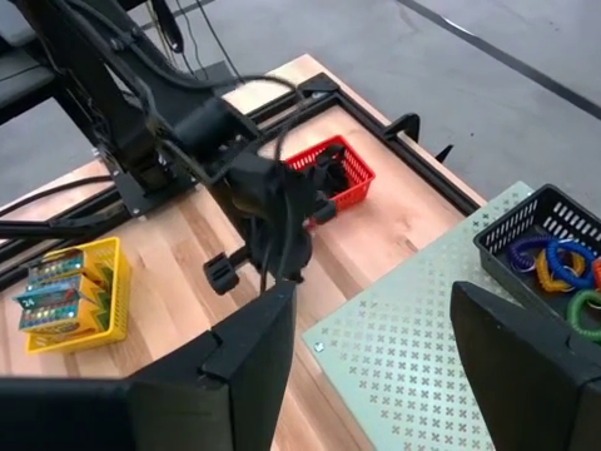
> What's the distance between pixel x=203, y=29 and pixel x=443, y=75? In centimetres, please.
approximately 157.3 centimetres
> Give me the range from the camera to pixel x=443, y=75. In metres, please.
approximately 2.098 metres
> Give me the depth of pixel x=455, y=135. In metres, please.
approximately 1.851 metres
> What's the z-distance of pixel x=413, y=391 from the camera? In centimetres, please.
approximately 36.3 centimetres
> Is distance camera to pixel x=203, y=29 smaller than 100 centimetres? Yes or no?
no
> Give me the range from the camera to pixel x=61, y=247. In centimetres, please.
approximately 69.7 centimetres
